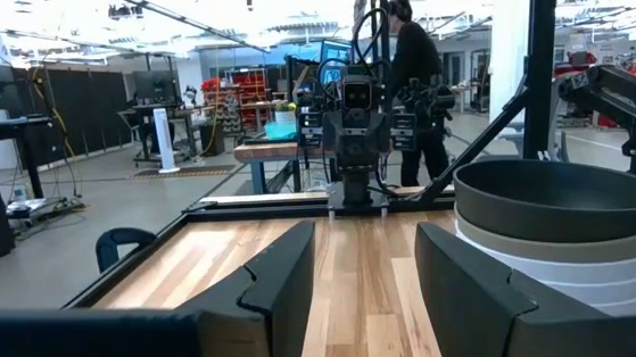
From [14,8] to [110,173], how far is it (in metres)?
2.281

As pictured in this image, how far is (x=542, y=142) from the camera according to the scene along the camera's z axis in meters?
0.704

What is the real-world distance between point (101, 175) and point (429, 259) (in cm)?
606.6

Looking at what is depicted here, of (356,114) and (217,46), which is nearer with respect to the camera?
(356,114)

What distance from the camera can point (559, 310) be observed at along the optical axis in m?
0.057

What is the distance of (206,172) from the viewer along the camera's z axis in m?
5.139

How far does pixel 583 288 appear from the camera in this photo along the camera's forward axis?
24.0 centimetres

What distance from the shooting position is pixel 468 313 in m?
0.073

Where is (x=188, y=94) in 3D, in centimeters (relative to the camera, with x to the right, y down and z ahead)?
(-193.3, -125.3, 560.7)

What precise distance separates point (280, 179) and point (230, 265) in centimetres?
174.2

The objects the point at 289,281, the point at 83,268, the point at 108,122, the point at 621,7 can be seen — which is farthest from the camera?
the point at 108,122

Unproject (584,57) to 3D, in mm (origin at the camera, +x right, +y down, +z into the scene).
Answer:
(3342, -1522, 4391)

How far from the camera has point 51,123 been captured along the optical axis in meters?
3.755

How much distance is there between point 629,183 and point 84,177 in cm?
598.5

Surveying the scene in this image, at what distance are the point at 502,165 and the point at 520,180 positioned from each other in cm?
2.3

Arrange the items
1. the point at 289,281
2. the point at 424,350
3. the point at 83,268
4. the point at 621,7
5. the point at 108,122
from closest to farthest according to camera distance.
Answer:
the point at 289,281
the point at 424,350
the point at 83,268
the point at 621,7
the point at 108,122

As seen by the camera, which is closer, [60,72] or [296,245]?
[296,245]

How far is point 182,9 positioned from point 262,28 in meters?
1.136

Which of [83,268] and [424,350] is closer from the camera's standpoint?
[424,350]

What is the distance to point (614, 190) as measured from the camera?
11.69 inches

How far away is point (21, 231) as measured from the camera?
354.9cm

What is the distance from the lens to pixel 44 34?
487.8 centimetres

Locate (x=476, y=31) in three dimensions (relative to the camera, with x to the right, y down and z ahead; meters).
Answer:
(2.114, -1.968, 4.772)
